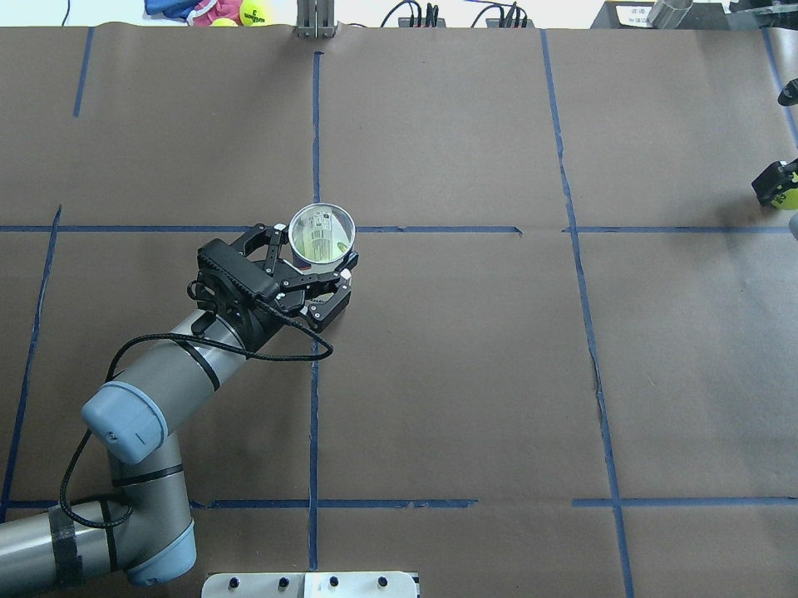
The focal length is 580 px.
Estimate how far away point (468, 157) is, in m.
0.94
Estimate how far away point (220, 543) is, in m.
0.74
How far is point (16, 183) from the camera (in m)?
0.93
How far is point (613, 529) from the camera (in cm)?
74.7
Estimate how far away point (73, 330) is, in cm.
83.1
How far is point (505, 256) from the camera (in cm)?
88.6
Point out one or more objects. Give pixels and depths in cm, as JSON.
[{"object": "spare tennis ball on desk", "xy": [251, 12], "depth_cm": 112.0}, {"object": "small metal cup", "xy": [662, 17], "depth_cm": 107.8}, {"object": "aluminium frame post", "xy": [315, 20], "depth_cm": 99.3}]
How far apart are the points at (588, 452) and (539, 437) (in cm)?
6.7
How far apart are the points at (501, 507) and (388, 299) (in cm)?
31.9
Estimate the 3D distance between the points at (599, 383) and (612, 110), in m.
0.47
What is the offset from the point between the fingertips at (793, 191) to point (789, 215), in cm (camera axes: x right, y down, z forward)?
0.6, 3.5, 1.6
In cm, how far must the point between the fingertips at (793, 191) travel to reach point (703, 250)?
16.3
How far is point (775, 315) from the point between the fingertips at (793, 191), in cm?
19.9
